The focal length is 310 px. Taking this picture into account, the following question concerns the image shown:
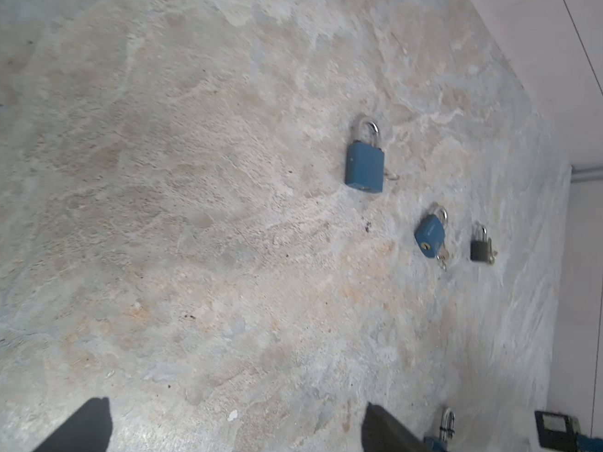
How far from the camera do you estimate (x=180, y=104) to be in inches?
8.40

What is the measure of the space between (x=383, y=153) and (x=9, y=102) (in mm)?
315

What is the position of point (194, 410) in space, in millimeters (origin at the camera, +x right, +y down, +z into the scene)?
(-78, 127, 209)

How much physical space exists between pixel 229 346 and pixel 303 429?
0.112 m

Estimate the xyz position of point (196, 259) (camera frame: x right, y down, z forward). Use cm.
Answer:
(-7.8, 2.4, 21.6)

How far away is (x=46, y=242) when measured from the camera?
15.2 centimetres

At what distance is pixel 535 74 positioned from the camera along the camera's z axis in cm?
66.1

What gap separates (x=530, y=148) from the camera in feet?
2.188

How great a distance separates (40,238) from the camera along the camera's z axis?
0.150m

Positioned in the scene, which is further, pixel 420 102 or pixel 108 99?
pixel 420 102

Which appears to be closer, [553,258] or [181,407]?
[181,407]

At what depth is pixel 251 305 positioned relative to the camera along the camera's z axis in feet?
0.811

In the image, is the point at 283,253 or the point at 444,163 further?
the point at 444,163

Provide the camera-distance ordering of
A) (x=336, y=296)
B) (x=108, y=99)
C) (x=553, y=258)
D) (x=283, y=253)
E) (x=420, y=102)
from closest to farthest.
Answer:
(x=108, y=99) < (x=283, y=253) < (x=336, y=296) < (x=420, y=102) < (x=553, y=258)

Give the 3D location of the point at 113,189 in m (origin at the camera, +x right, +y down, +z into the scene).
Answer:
(-0.122, -0.022, 0.179)

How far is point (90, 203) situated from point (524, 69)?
29.34 inches

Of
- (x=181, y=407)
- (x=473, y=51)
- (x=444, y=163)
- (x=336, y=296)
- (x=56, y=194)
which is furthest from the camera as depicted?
(x=473, y=51)

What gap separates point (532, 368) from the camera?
0.641 metres

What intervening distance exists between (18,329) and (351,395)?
11.60 inches

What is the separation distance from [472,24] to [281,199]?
44.6 centimetres

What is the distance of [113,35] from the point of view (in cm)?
18.4

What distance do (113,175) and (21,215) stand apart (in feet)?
0.183

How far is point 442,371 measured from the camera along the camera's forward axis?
0.440 metres
